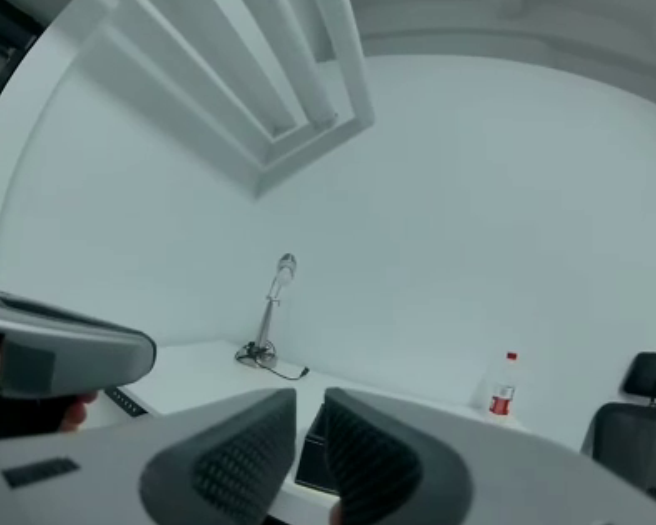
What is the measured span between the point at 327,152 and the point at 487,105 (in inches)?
31.36

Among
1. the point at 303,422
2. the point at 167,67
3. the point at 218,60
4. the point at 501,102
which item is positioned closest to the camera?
the point at 303,422

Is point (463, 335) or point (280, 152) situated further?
point (280, 152)

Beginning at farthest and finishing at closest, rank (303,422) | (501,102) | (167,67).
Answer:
1. (501,102)
2. (167,67)
3. (303,422)

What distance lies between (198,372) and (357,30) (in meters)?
1.22

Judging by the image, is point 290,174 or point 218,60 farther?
point 290,174

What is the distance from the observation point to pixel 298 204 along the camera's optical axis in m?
1.14

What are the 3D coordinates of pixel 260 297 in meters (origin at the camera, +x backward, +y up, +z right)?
(-1.098, -0.159, -0.303)

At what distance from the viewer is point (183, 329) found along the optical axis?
2.845ft

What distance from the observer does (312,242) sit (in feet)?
3.54

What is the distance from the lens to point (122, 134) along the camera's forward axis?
0.55 m

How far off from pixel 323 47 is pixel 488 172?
4.458 feet

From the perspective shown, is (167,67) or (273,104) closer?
(167,67)

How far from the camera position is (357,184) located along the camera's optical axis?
1075 mm

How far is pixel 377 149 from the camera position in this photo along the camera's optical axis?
108.3cm

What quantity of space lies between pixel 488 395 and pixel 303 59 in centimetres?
140.9

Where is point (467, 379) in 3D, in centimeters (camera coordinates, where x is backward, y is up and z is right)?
(-79.7, -41.0, 49.9)

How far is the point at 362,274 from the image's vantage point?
3.237 feet

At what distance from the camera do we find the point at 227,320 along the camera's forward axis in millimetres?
1113

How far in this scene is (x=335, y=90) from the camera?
1.23 metres

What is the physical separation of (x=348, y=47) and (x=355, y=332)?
1.05m

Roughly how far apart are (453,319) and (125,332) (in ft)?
3.11

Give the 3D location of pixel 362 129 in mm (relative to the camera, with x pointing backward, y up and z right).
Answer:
(-1130, 640, 172)
